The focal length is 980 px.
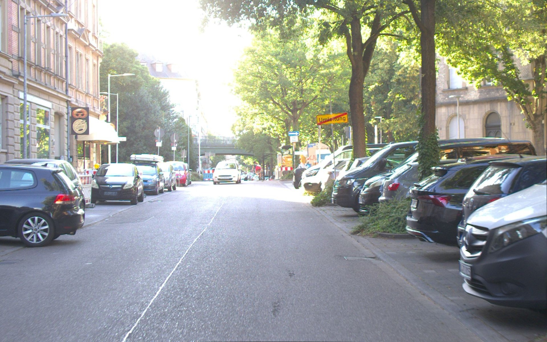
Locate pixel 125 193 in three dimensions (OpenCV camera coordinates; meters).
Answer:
(-5.11, 0.92, 34.15)

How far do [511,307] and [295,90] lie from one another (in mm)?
64939

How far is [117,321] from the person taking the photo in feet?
29.9

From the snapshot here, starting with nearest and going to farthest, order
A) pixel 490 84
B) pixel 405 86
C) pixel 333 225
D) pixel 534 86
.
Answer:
pixel 333 225 → pixel 534 86 → pixel 490 84 → pixel 405 86

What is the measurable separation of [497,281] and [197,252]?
799cm

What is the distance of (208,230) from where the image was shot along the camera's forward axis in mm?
20726

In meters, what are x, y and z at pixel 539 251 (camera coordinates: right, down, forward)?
(2.23, 0.70, 8.15)

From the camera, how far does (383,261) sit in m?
15.0

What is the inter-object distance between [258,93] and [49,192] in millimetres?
54653

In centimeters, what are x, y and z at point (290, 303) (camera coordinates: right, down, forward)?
(20, 142, 1025)

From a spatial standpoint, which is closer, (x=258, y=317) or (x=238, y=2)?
(x=258, y=317)

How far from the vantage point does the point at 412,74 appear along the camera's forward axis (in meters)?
75.1

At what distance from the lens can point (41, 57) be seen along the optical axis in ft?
138

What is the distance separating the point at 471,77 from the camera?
1896 inches

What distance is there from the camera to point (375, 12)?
31362 millimetres

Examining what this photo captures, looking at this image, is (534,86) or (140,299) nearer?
(140,299)

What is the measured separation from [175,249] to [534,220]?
29.1 feet

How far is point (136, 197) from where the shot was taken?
34.6m

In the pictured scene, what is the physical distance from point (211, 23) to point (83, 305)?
77.5ft

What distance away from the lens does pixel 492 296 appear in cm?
866

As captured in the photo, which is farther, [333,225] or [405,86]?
[405,86]

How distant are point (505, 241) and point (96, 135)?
45133 millimetres

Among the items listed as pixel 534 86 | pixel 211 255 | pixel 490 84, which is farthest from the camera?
pixel 490 84
